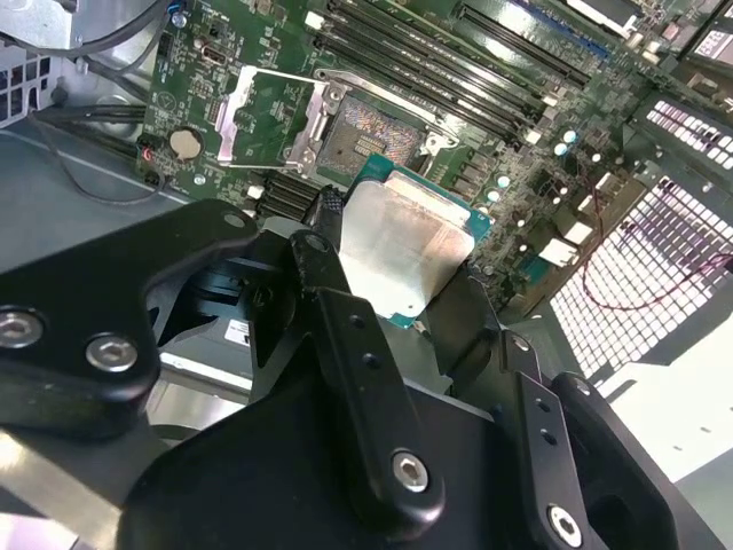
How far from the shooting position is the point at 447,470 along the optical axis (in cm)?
7.2

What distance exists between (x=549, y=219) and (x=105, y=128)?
1.068 feet

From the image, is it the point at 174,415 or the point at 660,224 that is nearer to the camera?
the point at 660,224

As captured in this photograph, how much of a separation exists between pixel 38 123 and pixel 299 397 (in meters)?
0.316

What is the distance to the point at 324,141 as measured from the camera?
30.0cm

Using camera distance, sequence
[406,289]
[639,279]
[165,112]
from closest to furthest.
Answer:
[406,289] < [639,279] < [165,112]

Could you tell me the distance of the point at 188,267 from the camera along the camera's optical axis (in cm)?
8.5

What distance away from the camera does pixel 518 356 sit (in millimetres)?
108

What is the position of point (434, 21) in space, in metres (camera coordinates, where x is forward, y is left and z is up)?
(0.261, -0.041, 0.146)

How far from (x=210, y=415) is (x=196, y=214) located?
33.2cm

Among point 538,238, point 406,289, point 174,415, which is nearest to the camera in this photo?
point 406,289

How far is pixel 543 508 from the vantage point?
0.217 ft

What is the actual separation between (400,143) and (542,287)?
15.3 cm

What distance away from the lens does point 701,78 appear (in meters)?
0.228

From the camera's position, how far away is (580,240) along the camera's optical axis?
1.026 feet

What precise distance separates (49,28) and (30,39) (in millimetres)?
11

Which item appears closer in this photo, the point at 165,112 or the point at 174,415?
the point at 165,112

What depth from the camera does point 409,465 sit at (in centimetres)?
6.3

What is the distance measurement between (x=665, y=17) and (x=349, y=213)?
0.244 m

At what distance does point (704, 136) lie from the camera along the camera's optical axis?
23.6 centimetres

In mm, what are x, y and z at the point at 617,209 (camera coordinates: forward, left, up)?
(300, -168, 42)

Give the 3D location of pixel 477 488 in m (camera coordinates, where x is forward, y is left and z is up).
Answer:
(0.071, -0.018, -0.034)
